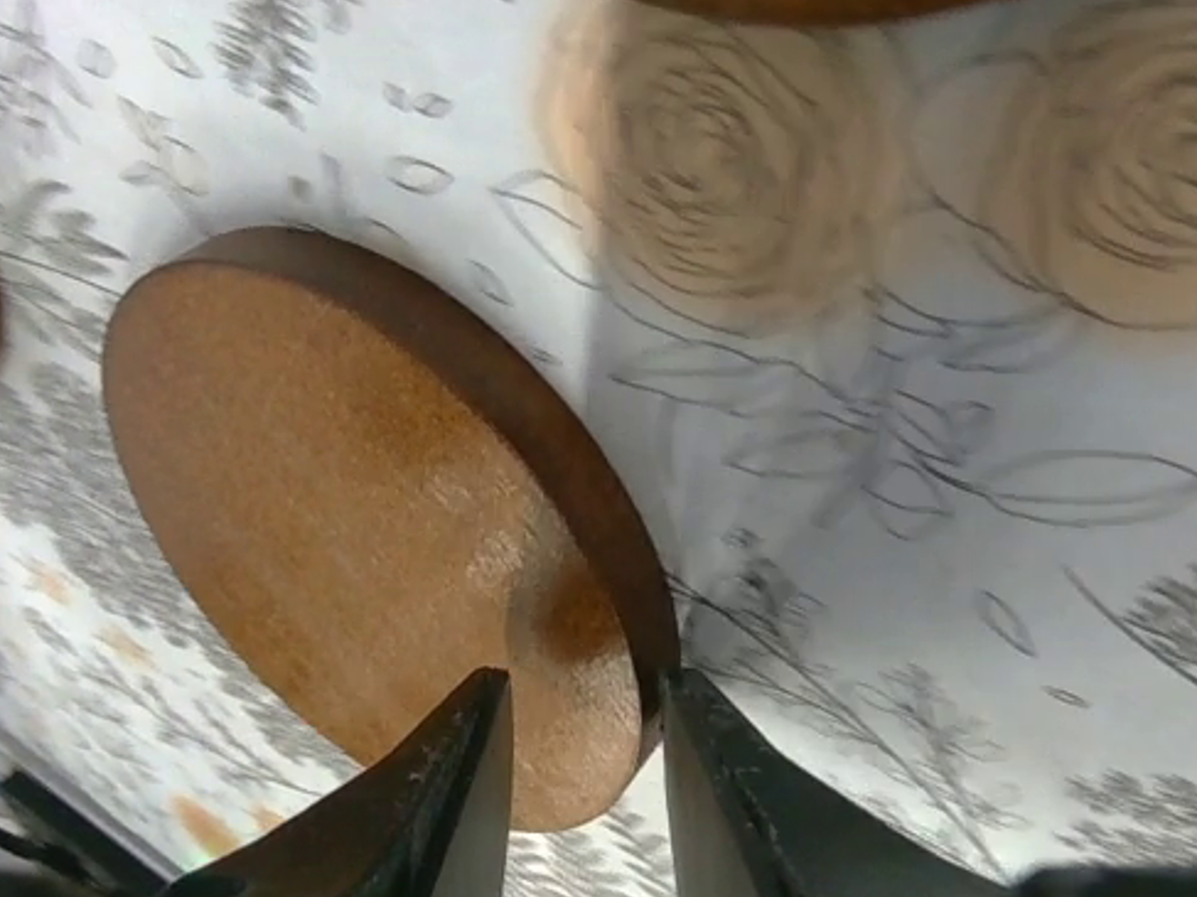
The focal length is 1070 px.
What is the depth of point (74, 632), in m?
0.299
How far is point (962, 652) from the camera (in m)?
0.124
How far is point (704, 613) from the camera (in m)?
0.144
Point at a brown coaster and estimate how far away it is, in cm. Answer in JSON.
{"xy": [389, 512], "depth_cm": 15.0}
